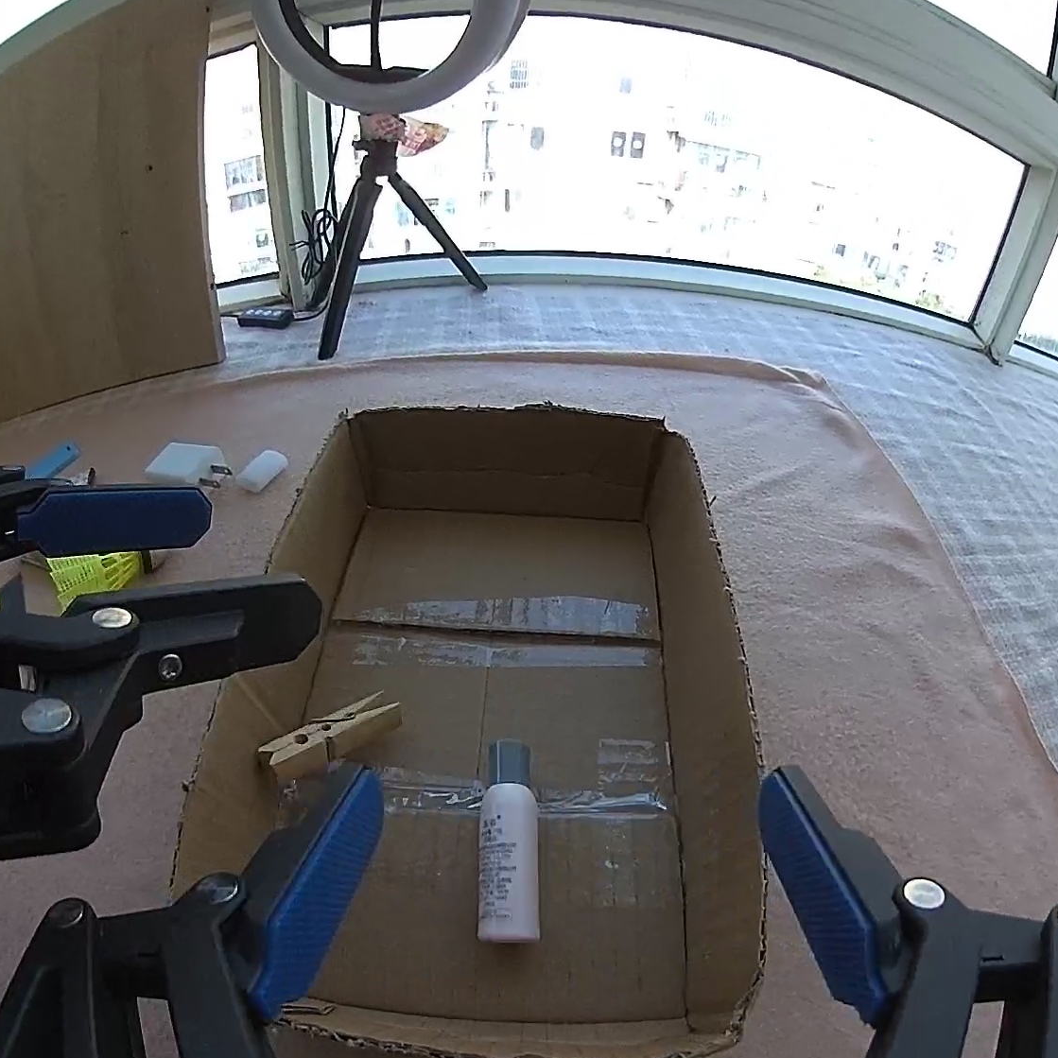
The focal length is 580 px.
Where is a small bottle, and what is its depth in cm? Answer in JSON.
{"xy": [510, 811], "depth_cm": 18.8}
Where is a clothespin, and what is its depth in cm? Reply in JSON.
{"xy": [326, 738], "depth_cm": 20.3}
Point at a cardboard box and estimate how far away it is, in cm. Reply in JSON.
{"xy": [520, 572], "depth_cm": 28.6}
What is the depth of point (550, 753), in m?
0.230
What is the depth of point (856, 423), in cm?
40.8
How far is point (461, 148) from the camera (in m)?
0.459
